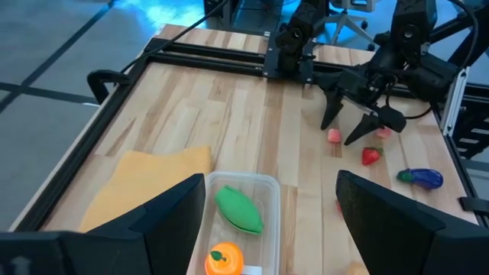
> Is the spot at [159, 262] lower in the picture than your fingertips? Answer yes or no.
Yes.
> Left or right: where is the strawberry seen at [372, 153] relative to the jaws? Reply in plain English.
Right, I think.
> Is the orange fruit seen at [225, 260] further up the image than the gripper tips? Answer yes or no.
No.
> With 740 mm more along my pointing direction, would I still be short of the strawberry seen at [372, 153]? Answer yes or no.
no
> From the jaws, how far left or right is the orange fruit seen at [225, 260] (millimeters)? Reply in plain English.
Just about 40 mm to the left.
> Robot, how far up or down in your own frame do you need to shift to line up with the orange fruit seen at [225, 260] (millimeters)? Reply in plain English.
Around 209 mm down, I think.
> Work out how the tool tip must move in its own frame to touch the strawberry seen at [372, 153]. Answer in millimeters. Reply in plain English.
The gripper should go 232 mm to the right, 131 mm down and 345 mm forward.
